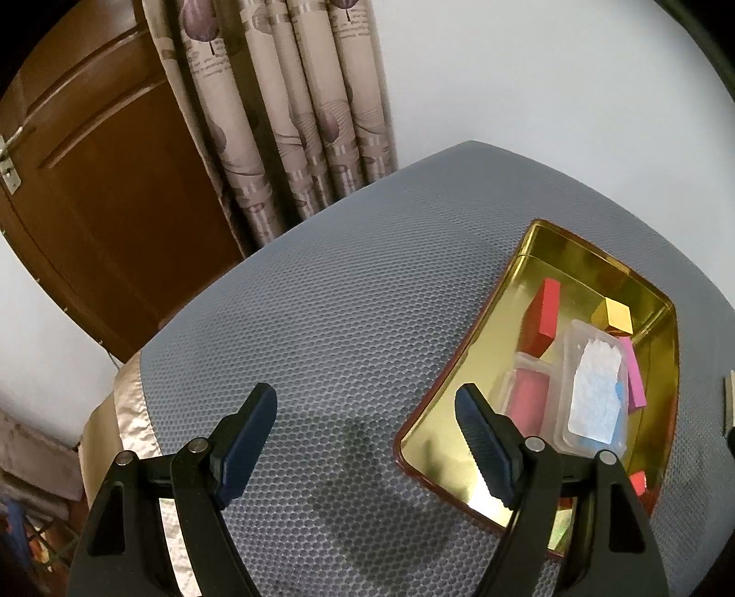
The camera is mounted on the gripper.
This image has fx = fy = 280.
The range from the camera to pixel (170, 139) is 35.3 centimetres.
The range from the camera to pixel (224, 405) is 20.7 centimetres.
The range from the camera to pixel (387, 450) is 17.5 centimetres.
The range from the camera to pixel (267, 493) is 16.2 centimetres.
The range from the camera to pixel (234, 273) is 30.3 centimetres.
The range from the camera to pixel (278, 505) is 15.6 centimetres.
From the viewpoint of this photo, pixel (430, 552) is 12.7 centimetres away.
